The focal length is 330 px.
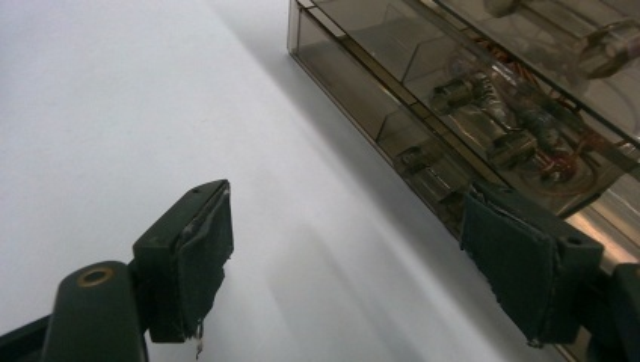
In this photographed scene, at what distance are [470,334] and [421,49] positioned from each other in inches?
4.17

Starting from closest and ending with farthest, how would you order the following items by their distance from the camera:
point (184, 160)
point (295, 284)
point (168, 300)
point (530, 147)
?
point (168, 300) → point (530, 147) → point (295, 284) → point (184, 160)

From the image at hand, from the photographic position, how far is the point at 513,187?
9.0cm

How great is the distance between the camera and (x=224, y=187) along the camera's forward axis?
0.295 feet

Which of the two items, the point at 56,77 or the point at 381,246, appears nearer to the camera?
the point at 381,246

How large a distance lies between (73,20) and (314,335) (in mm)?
221

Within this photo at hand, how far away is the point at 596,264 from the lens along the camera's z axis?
0.062 m

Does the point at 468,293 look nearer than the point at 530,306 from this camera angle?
No

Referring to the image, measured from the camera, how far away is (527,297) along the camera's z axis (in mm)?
70

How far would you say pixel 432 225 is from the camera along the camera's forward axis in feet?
0.468

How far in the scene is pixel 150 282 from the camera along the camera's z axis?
2.57 inches

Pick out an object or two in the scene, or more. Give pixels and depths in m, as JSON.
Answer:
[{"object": "box", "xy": [485, 113], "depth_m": 0.105}]

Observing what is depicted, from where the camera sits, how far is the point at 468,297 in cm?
12.7

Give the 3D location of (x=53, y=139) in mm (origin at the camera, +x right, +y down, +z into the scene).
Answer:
(-119, -18, 146)

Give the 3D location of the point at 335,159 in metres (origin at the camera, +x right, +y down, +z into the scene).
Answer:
(0.008, -0.010, 0.157)

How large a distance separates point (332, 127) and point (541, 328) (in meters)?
0.122

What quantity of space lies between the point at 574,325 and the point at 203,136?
0.486 feet

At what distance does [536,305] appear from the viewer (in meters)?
0.068
